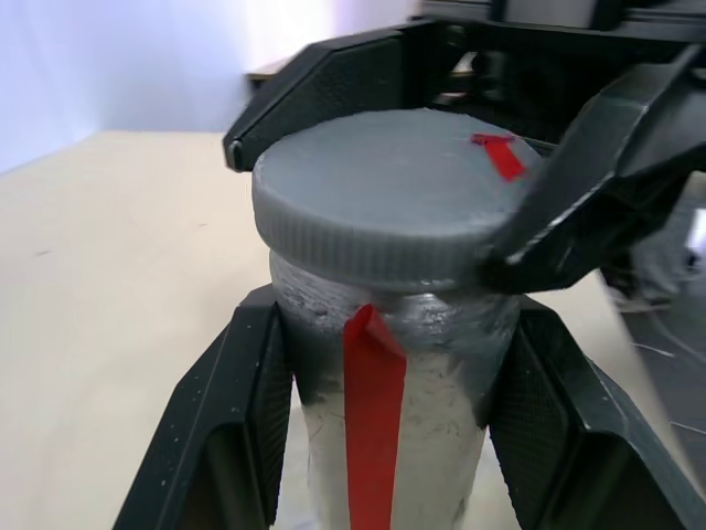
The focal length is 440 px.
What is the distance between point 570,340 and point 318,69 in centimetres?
6.4

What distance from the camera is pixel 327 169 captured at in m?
0.066

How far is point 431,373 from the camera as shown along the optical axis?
0.216ft

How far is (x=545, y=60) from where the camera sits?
100mm

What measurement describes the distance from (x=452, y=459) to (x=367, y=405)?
2.5 centimetres

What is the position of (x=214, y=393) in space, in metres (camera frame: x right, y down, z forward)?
(-0.020, 0.018, 0.063)

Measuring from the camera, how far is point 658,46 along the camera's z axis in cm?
8.3

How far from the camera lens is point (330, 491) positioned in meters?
0.092

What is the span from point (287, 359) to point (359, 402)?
2.0cm

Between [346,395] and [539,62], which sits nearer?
[346,395]

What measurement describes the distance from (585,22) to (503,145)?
0.152 ft

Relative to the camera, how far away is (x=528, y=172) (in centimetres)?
6.4

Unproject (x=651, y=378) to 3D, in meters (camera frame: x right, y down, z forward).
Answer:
(0.186, 0.069, 0.267)

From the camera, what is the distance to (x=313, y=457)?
0.093 meters

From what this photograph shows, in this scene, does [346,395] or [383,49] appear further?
[383,49]

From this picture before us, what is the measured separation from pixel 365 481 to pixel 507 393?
31 millimetres

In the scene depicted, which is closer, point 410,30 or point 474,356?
point 474,356

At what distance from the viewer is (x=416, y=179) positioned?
0.063 m

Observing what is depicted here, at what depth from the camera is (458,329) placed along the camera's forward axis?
2.45 inches

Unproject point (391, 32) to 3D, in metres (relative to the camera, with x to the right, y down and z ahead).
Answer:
(0.009, -0.051, 0.095)

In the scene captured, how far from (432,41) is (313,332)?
7.9 cm
